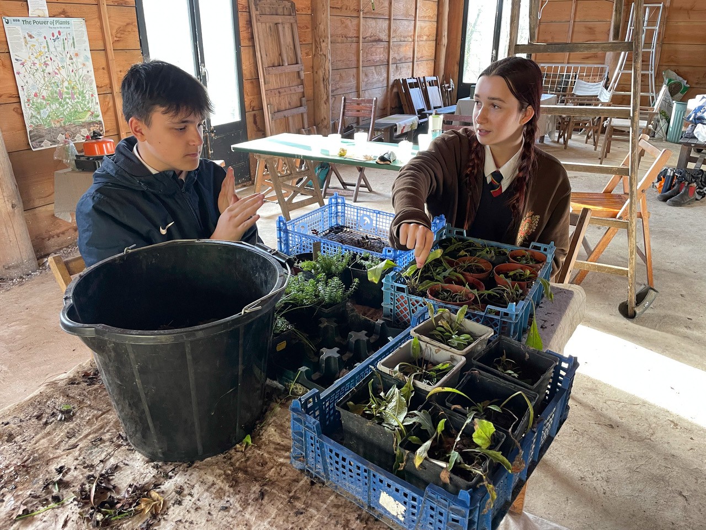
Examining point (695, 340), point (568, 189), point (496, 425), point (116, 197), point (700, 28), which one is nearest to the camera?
point (496, 425)

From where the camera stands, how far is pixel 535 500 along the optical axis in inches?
77.0

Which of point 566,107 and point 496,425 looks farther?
point 566,107

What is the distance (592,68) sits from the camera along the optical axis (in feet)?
30.1

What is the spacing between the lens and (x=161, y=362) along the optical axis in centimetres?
84

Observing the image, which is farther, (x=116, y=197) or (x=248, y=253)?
(x=116, y=197)

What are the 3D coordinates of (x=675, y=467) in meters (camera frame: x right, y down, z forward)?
(1.37, 0.86, 2.12)

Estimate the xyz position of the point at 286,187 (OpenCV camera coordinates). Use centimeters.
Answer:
(-65, -75, 485)

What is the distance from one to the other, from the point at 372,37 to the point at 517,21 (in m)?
5.73

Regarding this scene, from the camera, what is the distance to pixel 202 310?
1256 mm

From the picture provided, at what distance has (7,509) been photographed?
0.90m

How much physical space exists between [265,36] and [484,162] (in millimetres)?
4601

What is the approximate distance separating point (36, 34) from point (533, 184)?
365 centimetres

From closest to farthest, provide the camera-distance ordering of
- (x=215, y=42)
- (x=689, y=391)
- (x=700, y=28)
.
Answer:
1. (x=689, y=391)
2. (x=215, y=42)
3. (x=700, y=28)

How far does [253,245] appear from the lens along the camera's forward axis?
113 cm

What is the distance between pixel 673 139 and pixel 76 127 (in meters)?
8.60

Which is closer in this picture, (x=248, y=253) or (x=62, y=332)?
(x=248, y=253)

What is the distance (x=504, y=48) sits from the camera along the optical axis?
9125mm

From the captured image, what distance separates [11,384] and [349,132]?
477 centimetres

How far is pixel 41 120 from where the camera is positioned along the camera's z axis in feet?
12.2

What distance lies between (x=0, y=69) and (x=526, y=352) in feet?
13.0

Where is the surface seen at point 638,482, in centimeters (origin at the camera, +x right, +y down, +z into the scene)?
(117, 89, 204)

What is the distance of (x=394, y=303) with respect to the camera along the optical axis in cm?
144
